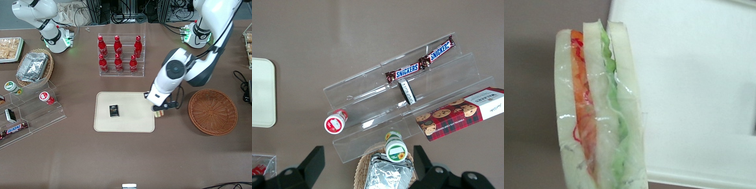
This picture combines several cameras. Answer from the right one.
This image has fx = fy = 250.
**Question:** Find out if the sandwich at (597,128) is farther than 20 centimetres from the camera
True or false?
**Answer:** False.

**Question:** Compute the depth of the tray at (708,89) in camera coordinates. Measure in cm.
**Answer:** 33.1 centimetres.

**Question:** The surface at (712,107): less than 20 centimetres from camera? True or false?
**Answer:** False.

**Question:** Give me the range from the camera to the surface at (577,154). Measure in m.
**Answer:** 0.119 metres.

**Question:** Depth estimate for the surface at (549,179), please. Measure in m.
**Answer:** 0.358 metres.

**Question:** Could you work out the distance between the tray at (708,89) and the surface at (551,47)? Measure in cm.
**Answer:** 20.8 centimetres.

